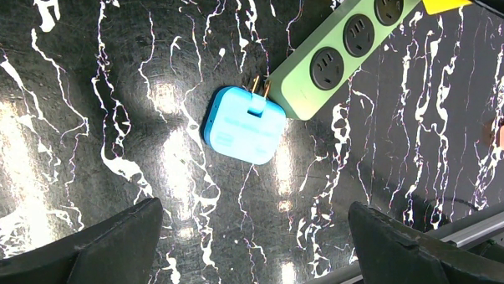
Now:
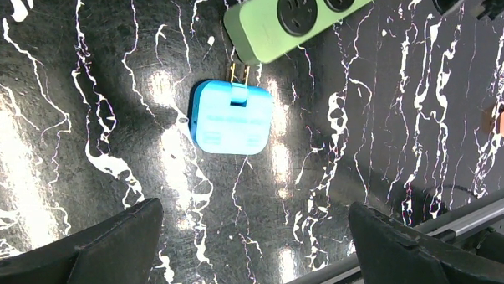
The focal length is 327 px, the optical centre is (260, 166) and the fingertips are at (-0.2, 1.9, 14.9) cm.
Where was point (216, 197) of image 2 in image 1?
[223, 201]
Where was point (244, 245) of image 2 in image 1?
[249, 249]
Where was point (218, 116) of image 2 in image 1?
[234, 119]
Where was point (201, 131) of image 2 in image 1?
[215, 130]
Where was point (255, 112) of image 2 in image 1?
[267, 125]
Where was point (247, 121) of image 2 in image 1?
[260, 131]
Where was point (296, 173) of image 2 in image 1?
[300, 181]
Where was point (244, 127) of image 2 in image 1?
[256, 136]
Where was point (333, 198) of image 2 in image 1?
[336, 205]
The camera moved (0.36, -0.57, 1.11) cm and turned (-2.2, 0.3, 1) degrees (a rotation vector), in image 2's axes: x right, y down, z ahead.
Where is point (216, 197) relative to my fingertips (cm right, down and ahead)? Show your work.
Same point in image 1: (223, 201)
Lens distortion: small
Without the rotation = (223, 201) rotated by (2.2, -0.3, -1) degrees = (222, 189)
Parallax in y = 189 - 197 = -8 px, too small to triangulate
Depth by eye ≈ 29.3 cm
Right of the camera = (x - centre x) * depth / focal length = (216 - 260) * 29.3 / 327 = -3.9 cm
Down from the camera = (y - centre y) * depth / focal length = (197 - 166) * 29.3 / 327 = 2.8 cm
From the fingertips = (right, down, depth) - fingertips = (-3.9, 2.8, 29.3) - (-0.2, 1.9, 14.9) = (-3.7, 0.9, 14.4) cm
Would closing now pinch that exact spot? no
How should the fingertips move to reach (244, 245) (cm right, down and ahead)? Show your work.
Same point in image 1: (249, 249)
Lens distortion: small
Without the rotation = (249, 249) rotated by (2.2, -0.3, -1) degrees = (249, 236)
Parallax in y = 236 - 245 = -9 px, too small to triangulate
Depth by eye ≈ 32.2 cm
Right of the camera = (x - centre x) * depth / focal length = (244 - 260) * 32.2 / 327 = -1.6 cm
Down from the camera = (y - centre y) * depth / focal length = (245 - 166) * 32.2 / 327 = 7.8 cm
From the fingertips = (right, down, depth) - fingertips = (-1.6, 7.8, 32.2) - (-0.2, 1.9, 14.9) = (-1.4, 5.9, 17.3) cm
Would closing now pinch that exact spot? no
